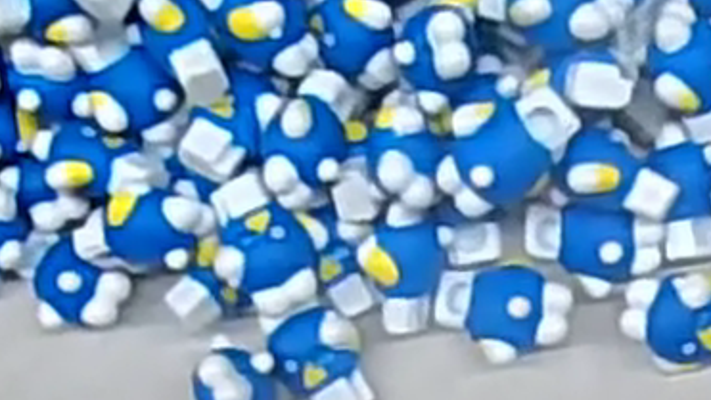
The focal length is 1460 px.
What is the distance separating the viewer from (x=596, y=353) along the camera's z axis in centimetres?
23.3

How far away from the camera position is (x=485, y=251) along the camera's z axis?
23.7 centimetres

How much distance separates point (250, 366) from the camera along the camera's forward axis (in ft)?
0.75

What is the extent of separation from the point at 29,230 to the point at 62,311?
0.01m

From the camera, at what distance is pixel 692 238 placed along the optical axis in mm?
228

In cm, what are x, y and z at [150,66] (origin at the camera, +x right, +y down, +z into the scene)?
(-3.2, -2.1, 23.7)

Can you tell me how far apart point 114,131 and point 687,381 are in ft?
0.33

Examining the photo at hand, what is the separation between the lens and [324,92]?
0.764 ft

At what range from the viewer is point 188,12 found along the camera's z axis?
230 mm

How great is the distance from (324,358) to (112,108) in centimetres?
5.3

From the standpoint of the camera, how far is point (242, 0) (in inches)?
9.00

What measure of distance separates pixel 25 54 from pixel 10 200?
2.6cm

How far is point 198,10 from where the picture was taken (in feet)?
0.76

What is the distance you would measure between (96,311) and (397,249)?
5.2 cm

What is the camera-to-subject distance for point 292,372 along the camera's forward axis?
0.23 metres

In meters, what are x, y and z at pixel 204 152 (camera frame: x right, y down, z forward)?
(-0.023, -0.007, 0.232)

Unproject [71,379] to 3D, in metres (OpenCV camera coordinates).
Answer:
(-0.048, 0.031, 0.254)
